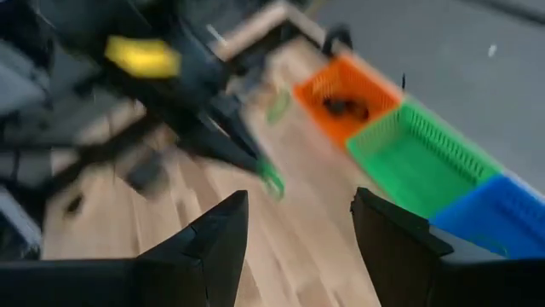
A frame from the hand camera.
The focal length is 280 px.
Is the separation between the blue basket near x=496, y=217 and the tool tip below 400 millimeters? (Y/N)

Y

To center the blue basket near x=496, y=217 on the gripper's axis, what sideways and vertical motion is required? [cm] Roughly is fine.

Go 25 centimeters right and 13 centimeters down.

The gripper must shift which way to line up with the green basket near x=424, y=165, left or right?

The answer is right.

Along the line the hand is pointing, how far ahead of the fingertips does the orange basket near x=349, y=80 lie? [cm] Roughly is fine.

42 centimeters more.

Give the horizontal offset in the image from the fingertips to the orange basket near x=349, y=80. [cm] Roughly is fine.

Should be 12 centimeters right.

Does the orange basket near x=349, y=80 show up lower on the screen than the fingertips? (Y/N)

N.

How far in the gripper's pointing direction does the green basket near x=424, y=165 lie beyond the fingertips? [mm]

Estimated 267 millimeters.

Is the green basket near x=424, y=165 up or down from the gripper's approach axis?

It's down in the gripper's frame.

